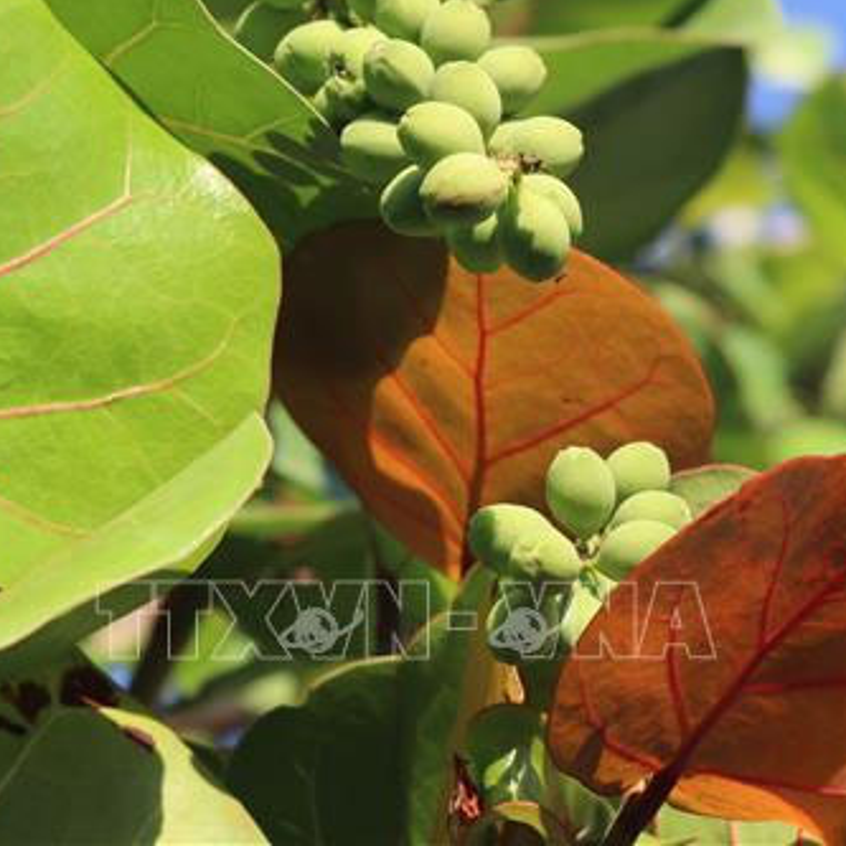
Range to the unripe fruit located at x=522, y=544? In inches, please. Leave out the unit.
24.8
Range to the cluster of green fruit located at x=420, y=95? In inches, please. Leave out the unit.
25.9
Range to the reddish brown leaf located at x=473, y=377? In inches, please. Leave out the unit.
28.1
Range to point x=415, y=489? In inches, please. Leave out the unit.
28.5
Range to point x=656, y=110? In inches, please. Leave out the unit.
36.6
